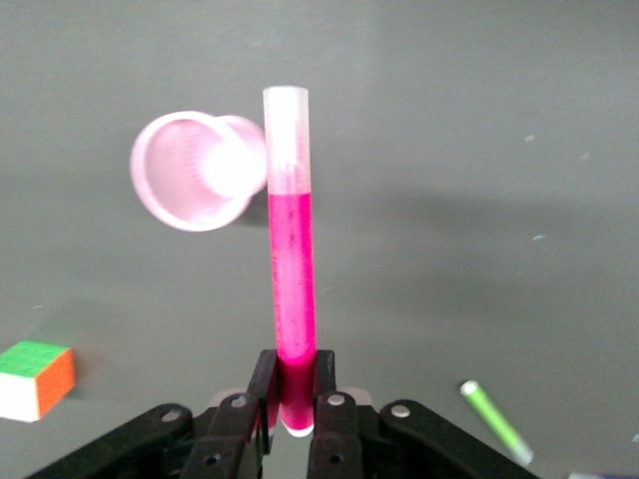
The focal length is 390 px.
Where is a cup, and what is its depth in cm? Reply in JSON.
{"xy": [190, 173], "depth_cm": 37.5}
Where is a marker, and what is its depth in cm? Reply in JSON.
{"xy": [290, 288], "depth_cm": 14.2}
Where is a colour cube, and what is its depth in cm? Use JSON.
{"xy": [35, 380], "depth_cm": 42.4}
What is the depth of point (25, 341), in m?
0.472
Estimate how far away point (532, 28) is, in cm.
32.7
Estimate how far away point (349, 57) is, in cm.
34.5
